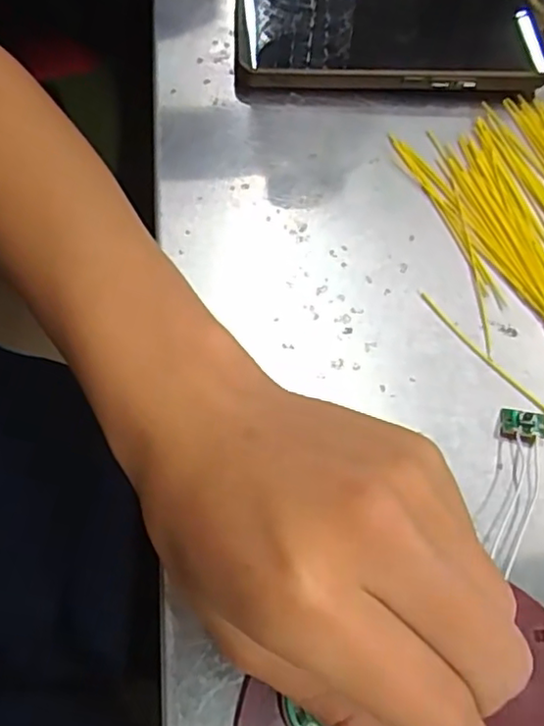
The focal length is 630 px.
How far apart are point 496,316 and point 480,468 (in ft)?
0.225

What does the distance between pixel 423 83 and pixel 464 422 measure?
0.589 ft

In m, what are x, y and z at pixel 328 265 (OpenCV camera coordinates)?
(0.025, -0.044, 0.279)

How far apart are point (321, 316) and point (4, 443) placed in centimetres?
20.9

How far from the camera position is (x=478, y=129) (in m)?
0.319

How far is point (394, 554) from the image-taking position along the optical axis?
6.03 inches

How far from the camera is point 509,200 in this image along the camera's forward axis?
30.1 centimetres

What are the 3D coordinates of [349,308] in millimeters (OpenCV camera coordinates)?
(33, -24, 271)

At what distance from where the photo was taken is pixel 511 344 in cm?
27.1

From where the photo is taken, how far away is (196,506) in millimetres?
171

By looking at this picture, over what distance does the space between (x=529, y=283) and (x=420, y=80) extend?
121 mm

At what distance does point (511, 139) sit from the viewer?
1.043 feet

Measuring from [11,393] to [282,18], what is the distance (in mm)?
285

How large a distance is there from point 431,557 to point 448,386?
0.114 meters

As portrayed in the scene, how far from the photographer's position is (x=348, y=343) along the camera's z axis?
0.264 m

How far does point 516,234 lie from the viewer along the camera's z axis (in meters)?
0.292

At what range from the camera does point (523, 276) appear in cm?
28.3

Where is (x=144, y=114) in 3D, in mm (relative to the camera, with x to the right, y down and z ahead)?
(-115, -225, 555)
